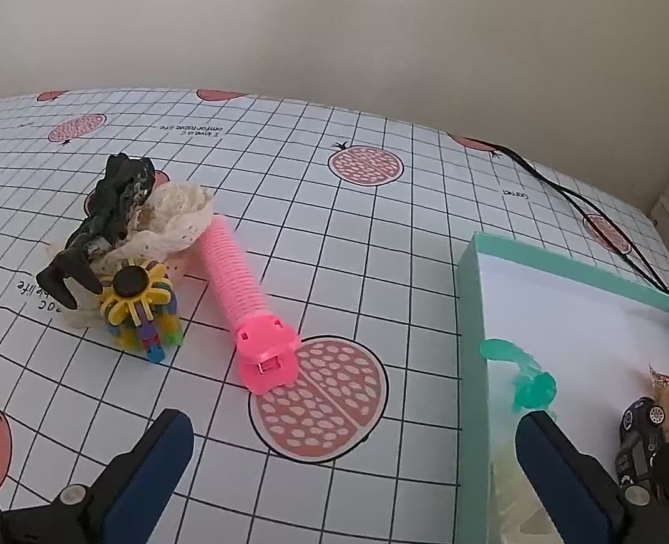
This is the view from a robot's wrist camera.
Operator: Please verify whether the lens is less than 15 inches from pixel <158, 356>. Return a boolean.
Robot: True
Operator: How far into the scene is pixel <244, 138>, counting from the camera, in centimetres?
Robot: 32.6 centimetres.
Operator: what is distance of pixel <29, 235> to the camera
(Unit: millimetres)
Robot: 217 millimetres.
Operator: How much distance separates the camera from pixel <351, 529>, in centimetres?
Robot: 13.0 centimetres.
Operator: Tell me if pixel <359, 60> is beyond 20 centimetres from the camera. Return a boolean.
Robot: True
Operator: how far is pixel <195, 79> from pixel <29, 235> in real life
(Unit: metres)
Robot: 0.346 metres.
